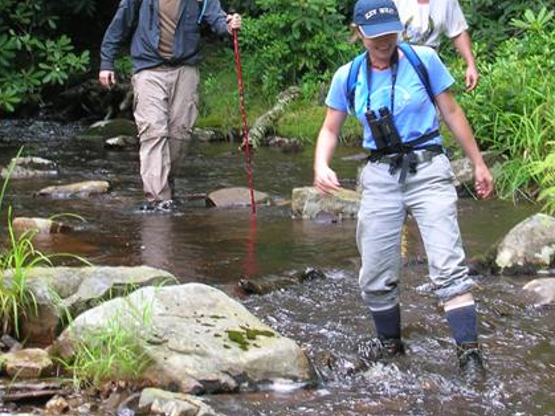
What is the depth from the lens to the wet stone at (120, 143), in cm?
1453.1
